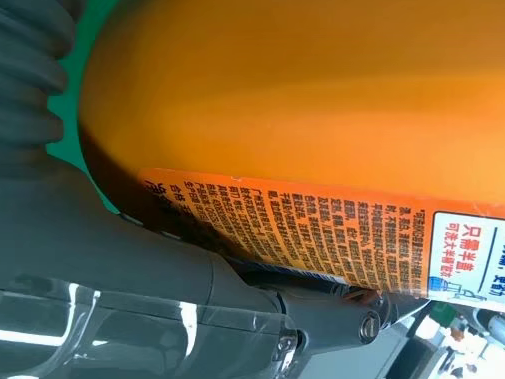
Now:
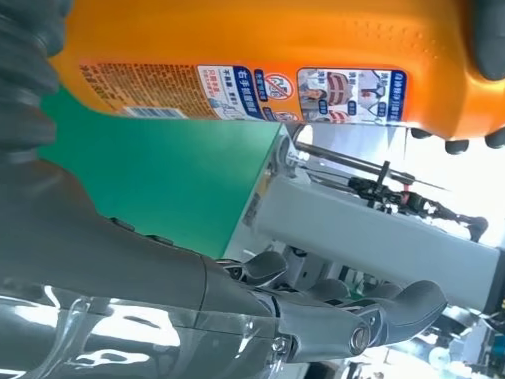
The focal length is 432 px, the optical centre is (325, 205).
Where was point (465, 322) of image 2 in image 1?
out of view
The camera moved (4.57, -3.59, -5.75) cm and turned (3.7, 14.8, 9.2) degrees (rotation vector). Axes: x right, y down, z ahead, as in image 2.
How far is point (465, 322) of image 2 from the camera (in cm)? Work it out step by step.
Same point in image 1: out of view, so can't triangulate
Depth by eye ≈ 173.3 cm
